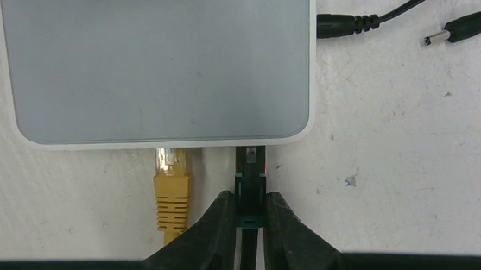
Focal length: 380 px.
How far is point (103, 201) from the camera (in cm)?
15.3
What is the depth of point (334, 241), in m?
0.159
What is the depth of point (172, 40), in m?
0.121
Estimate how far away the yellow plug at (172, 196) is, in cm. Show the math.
Actual size ≈ 1.2 cm
Endpoints: (155, 196), (189, 196)
Apparent size = 189 - 155 = 34 px
Distance from the camera = focal length × actual size / apparent size = 380 × 1.2 / 34 = 13.4 cm
